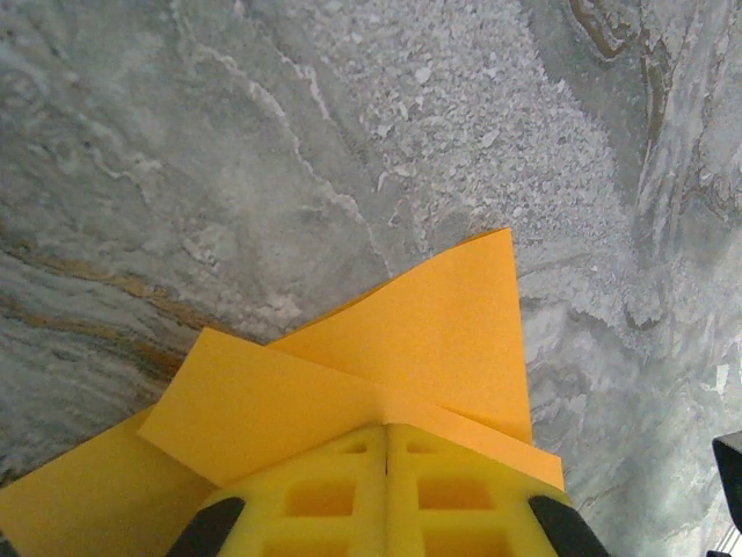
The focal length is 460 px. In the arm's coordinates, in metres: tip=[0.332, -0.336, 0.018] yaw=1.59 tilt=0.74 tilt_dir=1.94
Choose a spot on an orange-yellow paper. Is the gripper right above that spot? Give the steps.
Orange-yellow paper: at (244, 406)
Where the gripper would land: (377, 447)
Gap right in the picture ≈ -0.029 m
Gap up in the picture ≈ 0.021 m
Picture right, in the arm's axes = (cos(yaw), sin(yaw)) = (cos(1.59), sin(1.59)) = (-0.019, 1.000)
Picture up, in the arm's axes = (-sin(yaw), cos(yaw)) = (-1.000, -0.019)
Move = gap right * picture right + gap up * picture up = -0.029 * (-0.019, 1.000) + 0.021 * (-1.000, -0.019) = (-0.020, -0.029) m
New position = tip + move = (0.332, -0.336) + (-0.020, -0.029) = (0.312, -0.365) m
Distance to move = sqrt((-0.020)^2 + (-0.029)^2) = 0.035 m
Lined up (within 0.02 m)? 0.035 >= 0.02, so no
